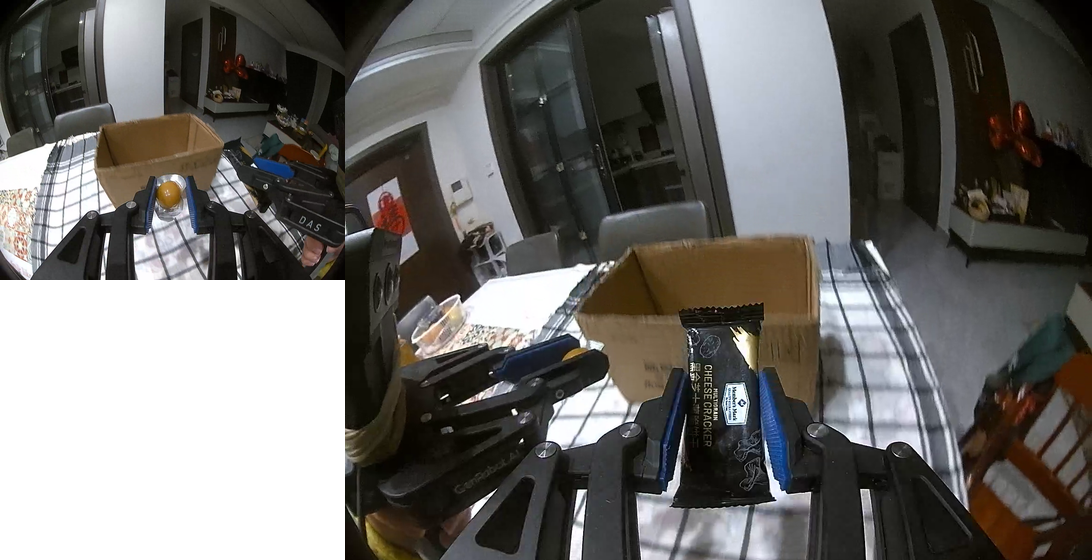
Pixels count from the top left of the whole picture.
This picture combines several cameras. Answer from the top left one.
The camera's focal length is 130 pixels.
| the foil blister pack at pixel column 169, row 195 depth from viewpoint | 4.6 inches |
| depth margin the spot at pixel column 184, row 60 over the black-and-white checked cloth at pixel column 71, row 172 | 95.1 inches |
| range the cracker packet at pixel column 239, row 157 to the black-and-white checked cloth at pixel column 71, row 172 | 18.6 inches |
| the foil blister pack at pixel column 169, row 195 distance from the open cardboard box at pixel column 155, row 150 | 10.1 inches |
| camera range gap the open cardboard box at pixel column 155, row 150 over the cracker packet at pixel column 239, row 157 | 9.2 inches |
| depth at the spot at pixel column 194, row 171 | 9.5 inches |
